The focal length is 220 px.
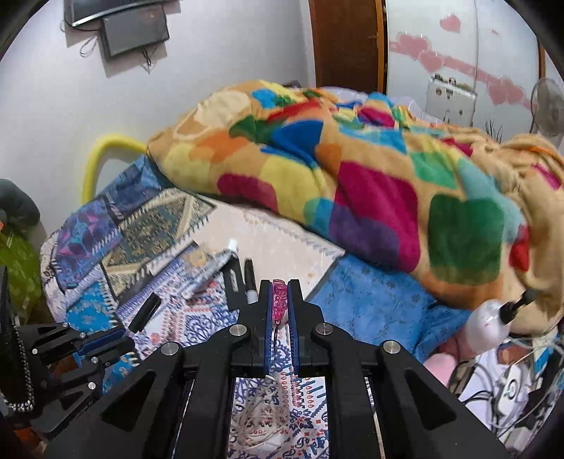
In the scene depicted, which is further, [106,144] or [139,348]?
[106,144]

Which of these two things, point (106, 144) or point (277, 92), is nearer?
point (277, 92)

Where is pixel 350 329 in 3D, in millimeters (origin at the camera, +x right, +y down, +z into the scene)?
(81, 101, 206)

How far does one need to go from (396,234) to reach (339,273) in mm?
98

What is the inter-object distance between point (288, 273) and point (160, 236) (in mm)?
238

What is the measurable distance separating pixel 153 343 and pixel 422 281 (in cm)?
36.2

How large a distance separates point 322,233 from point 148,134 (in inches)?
49.76

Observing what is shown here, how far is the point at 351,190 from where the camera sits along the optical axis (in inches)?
12.11

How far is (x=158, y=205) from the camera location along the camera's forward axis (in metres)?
0.417

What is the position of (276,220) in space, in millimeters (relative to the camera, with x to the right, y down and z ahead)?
(2, -24, 376)

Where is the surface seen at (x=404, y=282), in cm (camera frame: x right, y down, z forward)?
(16.8, 6.2, 24.1)

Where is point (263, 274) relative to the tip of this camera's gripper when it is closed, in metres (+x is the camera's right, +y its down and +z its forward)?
(-0.016, 0.014, 0.140)

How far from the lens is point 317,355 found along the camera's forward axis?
67 millimetres

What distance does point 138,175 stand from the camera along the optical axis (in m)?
0.564

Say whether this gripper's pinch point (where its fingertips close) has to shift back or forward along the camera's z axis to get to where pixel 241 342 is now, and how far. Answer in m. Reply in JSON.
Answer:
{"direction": "back", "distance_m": 0.057}

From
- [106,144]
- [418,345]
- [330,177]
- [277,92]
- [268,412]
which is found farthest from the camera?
[106,144]

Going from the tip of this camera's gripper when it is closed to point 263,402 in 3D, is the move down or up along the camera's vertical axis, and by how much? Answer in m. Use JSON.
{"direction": "down", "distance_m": 0.128}

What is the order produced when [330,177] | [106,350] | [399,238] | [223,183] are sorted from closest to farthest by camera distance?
[106,350] → [399,238] → [330,177] → [223,183]

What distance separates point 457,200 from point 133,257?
1.739 feet

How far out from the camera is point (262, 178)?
0.371 m

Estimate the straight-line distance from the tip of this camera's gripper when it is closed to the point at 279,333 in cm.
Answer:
11.2

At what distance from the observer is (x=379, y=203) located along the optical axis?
281mm

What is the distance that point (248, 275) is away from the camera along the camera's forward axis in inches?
10.23

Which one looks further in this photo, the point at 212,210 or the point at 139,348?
the point at 212,210

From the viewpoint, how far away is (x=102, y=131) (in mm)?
795

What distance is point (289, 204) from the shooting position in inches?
14.07

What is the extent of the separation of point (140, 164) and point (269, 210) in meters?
0.504
